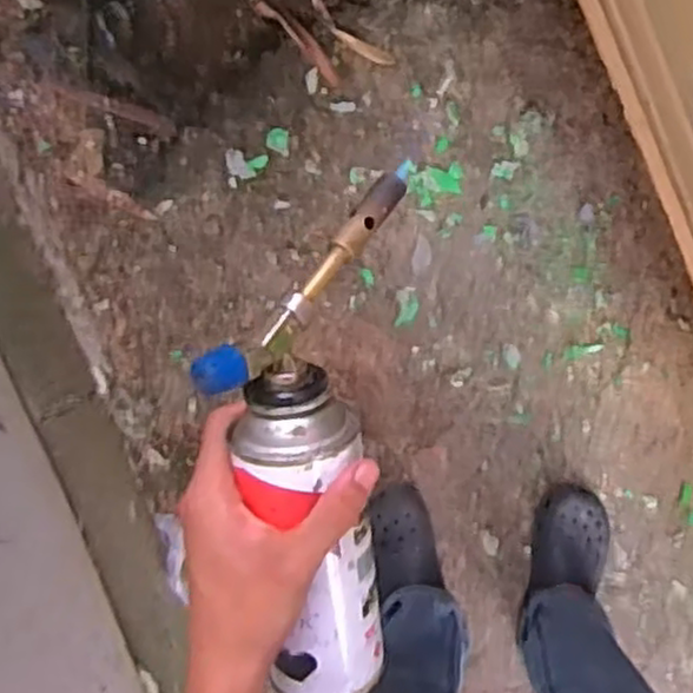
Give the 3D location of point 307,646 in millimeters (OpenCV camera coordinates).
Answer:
(-20, 156, 445)

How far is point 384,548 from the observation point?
1111 mm

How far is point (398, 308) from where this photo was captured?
1132mm

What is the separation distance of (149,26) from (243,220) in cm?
26.2

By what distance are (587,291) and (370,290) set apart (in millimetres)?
288

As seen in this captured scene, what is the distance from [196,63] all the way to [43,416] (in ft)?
1.569

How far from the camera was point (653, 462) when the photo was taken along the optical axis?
3.781ft

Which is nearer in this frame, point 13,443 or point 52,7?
point 13,443

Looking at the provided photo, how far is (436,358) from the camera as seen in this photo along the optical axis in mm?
1140

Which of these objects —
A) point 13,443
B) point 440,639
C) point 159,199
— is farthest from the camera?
point 159,199

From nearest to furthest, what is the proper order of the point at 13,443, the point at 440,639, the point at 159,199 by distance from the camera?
the point at 13,443 < the point at 440,639 < the point at 159,199

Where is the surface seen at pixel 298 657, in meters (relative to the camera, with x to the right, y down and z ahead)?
(-0.024, 0.163, 0.448)

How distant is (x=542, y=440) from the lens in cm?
114.5

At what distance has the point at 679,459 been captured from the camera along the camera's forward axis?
3.772 ft

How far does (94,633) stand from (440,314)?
0.565 metres

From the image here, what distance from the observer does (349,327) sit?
1.134 meters

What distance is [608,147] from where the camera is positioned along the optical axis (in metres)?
1.104

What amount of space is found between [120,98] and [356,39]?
305mm

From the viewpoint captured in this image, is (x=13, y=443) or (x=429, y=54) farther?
(x=429, y=54)

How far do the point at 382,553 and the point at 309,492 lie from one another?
2.401ft

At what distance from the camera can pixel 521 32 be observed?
43.11 inches

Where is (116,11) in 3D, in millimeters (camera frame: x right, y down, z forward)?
(-281, -412, 1101)
